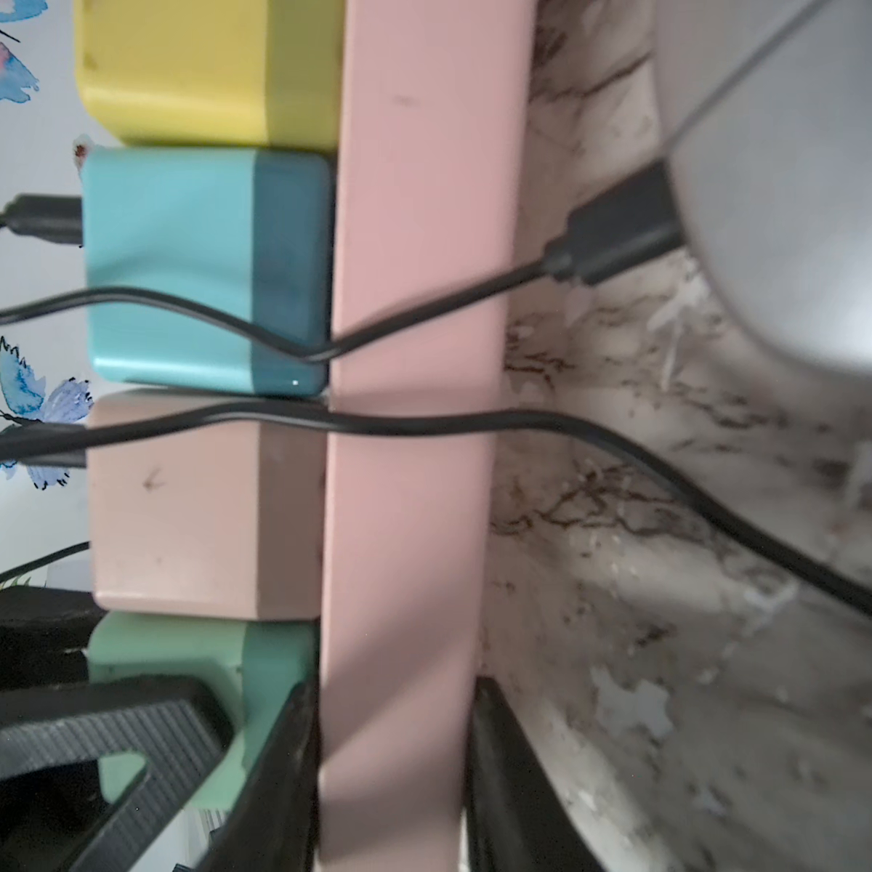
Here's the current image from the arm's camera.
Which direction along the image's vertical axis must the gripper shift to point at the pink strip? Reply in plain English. To point right at the pink strip, the image-frame shift for the gripper is up.
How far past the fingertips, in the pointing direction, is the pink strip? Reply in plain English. Along the gripper's pointing direction, the pink strip lies ahead of the fingertips by 2.2 cm.
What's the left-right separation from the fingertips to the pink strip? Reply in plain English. Relative to the jaws, the side-to-side position of the pink strip is 0.7 cm right.
